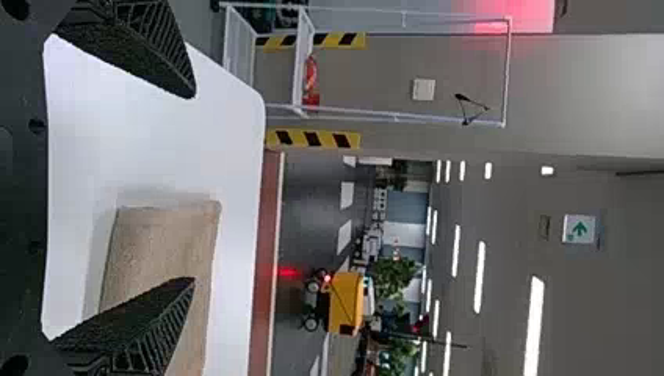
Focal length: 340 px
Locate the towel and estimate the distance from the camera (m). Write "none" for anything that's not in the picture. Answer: (162, 243), 0.3 m
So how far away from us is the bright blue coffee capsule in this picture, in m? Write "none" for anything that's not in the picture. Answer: none
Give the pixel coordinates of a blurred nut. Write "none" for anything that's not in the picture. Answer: none
